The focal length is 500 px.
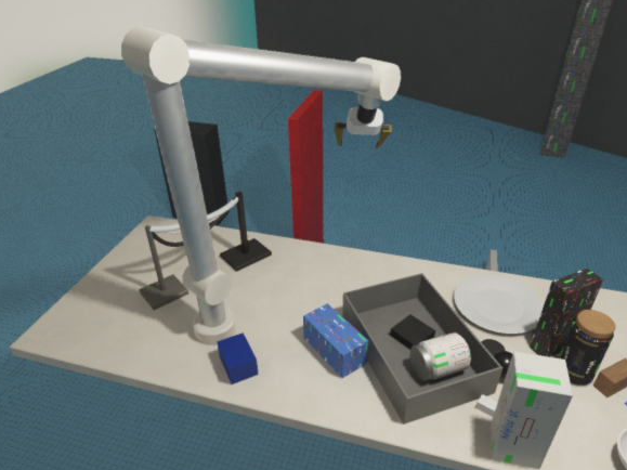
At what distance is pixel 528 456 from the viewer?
825 millimetres

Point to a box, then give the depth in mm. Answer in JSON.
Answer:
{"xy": [412, 331], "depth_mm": 1070}

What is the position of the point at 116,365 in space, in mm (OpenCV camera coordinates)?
(-413, 274, 1040)

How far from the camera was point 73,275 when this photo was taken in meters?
2.628

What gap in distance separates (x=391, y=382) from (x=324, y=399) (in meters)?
0.136

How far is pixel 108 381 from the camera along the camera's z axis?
2052mm

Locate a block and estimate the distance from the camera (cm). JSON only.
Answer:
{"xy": [616, 377], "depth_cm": 93.9}

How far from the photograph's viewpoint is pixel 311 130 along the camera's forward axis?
2.097 m

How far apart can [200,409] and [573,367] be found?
1.422 m

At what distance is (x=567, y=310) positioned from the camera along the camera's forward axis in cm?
96.1

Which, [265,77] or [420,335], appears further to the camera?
[420,335]

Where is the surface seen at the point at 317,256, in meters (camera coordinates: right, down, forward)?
(0.012, 0.057, 1.340)

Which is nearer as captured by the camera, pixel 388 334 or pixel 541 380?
pixel 541 380

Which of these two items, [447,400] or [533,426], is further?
[447,400]

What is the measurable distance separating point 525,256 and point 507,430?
6.865 feet

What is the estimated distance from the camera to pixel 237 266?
4.213 ft

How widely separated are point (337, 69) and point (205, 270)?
46.1 cm

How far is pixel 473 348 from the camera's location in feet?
3.279

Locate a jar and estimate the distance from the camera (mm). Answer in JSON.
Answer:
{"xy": [587, 346], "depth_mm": 916}

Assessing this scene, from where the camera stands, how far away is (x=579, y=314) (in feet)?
3.064
